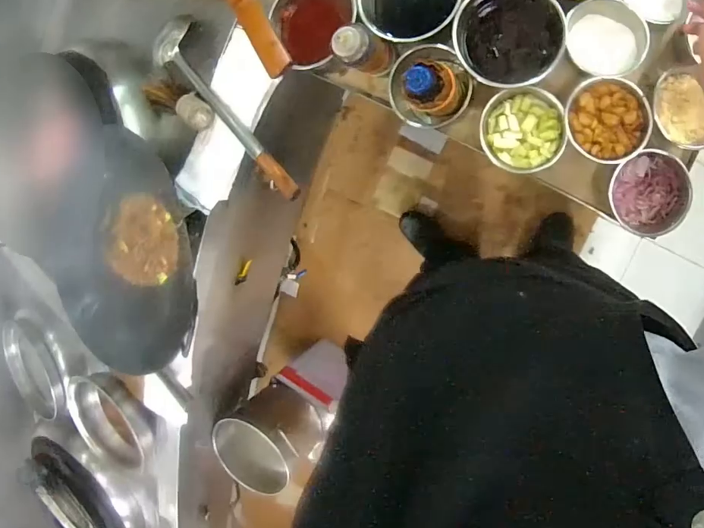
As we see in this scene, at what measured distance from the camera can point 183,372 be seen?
0.987 metres

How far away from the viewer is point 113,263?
859 mm

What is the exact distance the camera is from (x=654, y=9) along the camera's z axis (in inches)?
19.42

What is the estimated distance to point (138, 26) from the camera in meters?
0.869

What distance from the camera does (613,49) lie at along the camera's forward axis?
544 mm

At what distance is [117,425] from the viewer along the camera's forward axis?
1179mm

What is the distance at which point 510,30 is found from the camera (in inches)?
22.15

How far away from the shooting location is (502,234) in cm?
138.9
